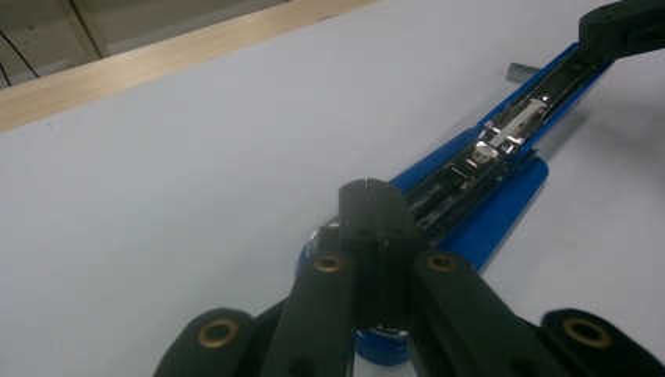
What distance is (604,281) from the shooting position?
14.2cm

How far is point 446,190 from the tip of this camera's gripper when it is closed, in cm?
4.1

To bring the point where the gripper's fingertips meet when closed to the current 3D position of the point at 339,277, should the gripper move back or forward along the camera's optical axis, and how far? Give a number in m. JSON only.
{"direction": "back", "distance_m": 0.044}

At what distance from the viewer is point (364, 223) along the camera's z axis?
0.087 meters

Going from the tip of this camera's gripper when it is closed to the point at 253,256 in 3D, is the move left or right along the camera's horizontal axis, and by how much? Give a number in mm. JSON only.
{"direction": "left", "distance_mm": 44}

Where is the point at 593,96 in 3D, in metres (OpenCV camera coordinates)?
(0.180, -0.064, 0.233)

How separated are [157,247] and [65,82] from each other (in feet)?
0.705

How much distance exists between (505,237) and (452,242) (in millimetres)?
32

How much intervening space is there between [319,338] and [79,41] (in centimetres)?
139.5

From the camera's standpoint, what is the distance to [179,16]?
1.265 meters

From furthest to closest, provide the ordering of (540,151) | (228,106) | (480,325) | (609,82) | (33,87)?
(33,87), (609,82), (228,106), (540,151), (480,325)

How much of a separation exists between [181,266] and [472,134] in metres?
0.146

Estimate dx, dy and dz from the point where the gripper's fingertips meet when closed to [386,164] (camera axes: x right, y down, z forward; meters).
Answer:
(0.020, -0.021, 0.073)

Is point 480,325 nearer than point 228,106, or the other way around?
point 480,325

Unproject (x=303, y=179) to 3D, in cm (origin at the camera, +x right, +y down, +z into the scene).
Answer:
(-1.5, -0.5, 17.8)

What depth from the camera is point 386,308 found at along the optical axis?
0.268 feet

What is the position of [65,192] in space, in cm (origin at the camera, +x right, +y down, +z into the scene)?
(-13.4, 0.2, 16.9)

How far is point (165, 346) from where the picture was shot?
4.85 inches

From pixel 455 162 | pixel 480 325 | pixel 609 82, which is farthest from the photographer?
pixel 609 82

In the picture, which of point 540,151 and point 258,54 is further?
point 258,54

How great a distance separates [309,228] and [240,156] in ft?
0.205

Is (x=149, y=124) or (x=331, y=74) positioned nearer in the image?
(x=149, y=124)

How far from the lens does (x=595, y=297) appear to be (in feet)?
0.452

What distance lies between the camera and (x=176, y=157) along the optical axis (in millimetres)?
187

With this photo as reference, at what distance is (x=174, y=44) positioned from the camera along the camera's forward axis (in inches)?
12.47

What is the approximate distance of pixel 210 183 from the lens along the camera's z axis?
17.5 centimetres

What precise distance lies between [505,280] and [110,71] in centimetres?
32.7
